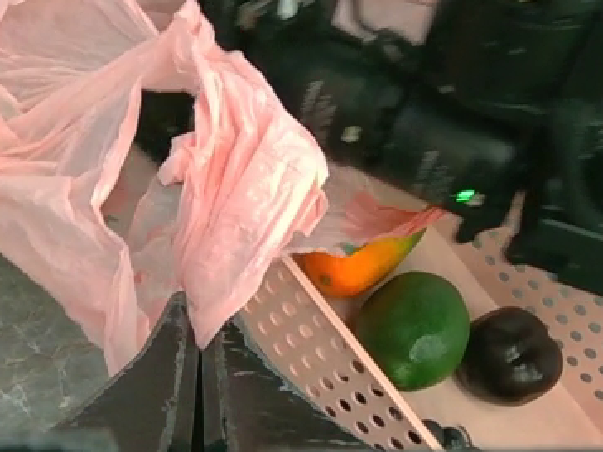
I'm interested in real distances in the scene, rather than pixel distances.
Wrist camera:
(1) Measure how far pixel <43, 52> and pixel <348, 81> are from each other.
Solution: 12.7 centimeters
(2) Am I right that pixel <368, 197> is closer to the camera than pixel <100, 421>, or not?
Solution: No
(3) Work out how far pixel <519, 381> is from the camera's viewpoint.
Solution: 46.2 centimeters
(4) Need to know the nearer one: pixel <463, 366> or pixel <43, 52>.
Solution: Pixel <43, 52>
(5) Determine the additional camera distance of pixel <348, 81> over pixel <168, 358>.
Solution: 20.4 centimeters
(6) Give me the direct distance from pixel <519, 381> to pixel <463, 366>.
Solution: 3.5 centimeters
